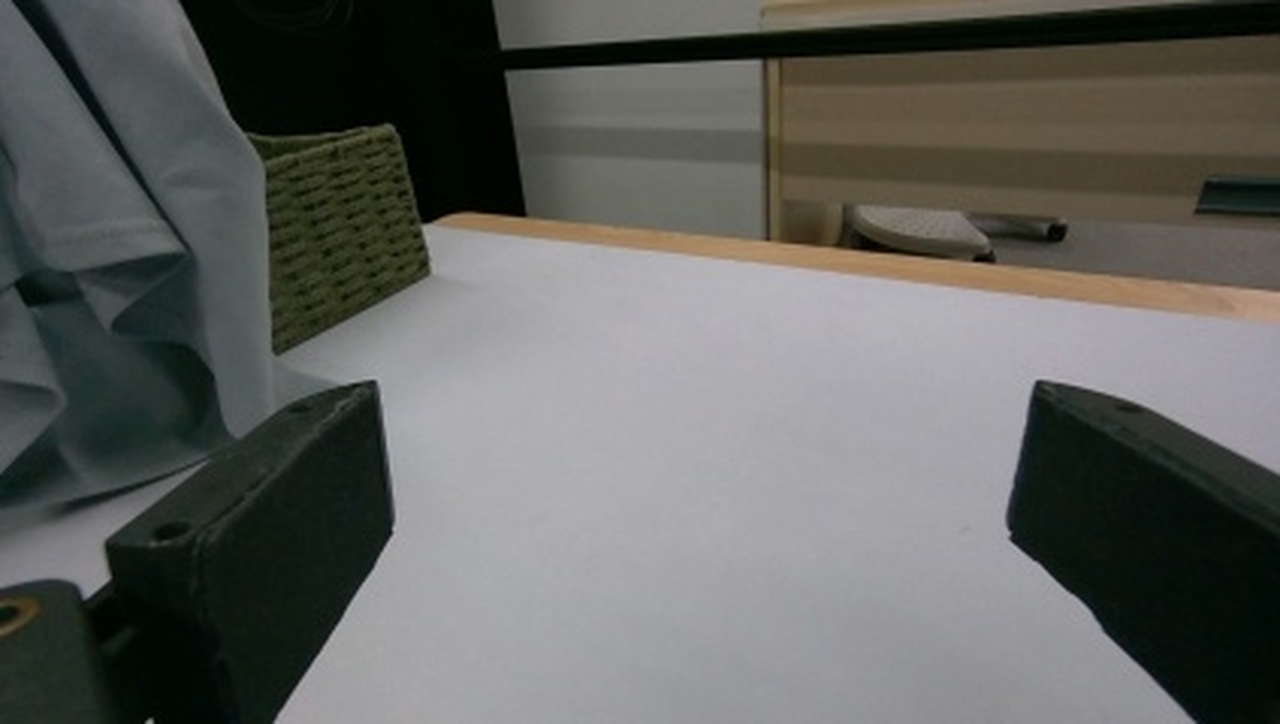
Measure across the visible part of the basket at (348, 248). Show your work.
Actual size ≈ 12.5 cm
Edge pixels: (333, 134), (351, 315)
Apparent size = √((351 - 333)² + (315 - 134)²) = 182 px
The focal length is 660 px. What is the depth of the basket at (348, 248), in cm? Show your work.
Depth = focal length × actual size / apparent size = 660 × 12.5 / 182 = 45.3 cm
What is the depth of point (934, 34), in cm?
98.0
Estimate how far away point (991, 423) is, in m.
0.297
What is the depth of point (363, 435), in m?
0.083
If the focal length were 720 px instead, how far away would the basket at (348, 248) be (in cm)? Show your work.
Depth = focal length × actual size / apparent size = 720 × 12.5 / 182 = 49.5 cm
